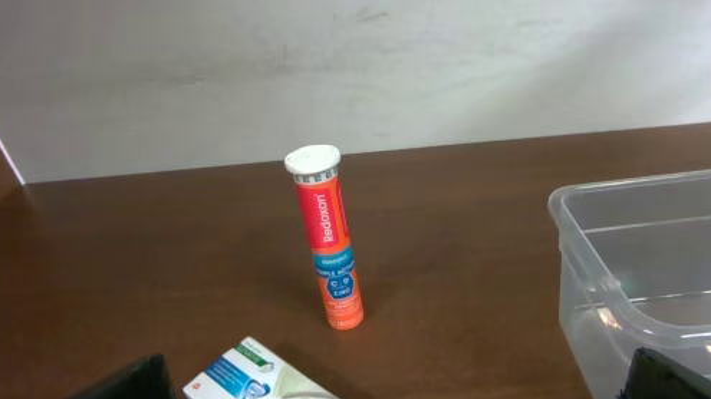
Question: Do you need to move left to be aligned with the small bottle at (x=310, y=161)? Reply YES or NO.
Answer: YES

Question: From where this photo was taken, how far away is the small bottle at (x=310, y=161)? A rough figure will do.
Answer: 0.28 m.

